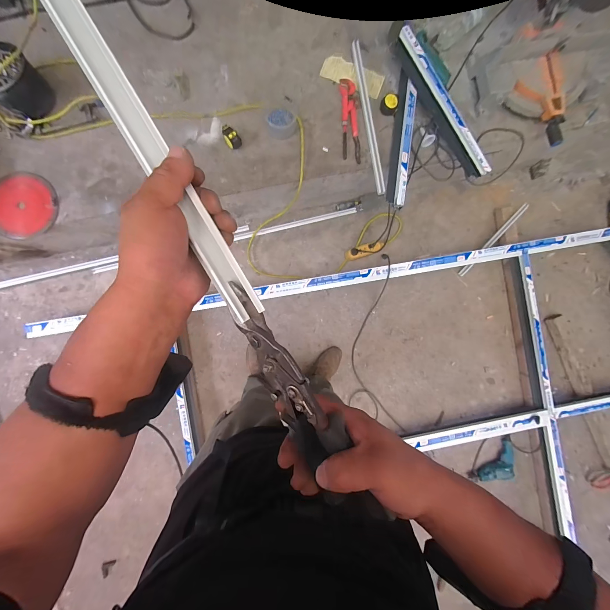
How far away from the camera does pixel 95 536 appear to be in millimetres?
1188

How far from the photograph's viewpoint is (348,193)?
1.148 metres

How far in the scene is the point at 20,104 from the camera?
0.852 m

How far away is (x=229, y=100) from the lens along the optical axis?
934 mm

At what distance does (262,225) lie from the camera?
120.7 centimetres

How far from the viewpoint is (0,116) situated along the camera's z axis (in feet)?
2.888

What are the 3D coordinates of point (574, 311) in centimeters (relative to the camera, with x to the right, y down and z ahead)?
(108.4, 2.7, 109.8)

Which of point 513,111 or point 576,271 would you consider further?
point 576,271

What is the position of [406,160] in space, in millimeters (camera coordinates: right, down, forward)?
(341, -484, 914)

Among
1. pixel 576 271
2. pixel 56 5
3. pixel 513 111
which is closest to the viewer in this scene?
pixel 56 5

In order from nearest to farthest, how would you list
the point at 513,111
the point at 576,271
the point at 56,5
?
1. the point at 56,5
2. the point at 513,111
3. the point at 576,271

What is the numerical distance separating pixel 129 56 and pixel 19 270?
0.993 m

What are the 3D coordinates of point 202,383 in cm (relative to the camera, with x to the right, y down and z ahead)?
(-46.6, 35.6, 124.2)

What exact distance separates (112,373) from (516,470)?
5.194ft

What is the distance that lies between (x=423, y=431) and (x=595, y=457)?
0.620 metres

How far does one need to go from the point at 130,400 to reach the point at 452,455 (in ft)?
4.584

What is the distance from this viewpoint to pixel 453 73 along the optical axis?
95.6 cm

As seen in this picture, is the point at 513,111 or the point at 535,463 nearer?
the point at 513,111

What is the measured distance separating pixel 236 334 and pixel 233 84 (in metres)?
0.938

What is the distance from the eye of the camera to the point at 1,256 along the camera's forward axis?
1062 mm

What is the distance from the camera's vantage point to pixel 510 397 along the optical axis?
1170mm

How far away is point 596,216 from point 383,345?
99.1 centimetres
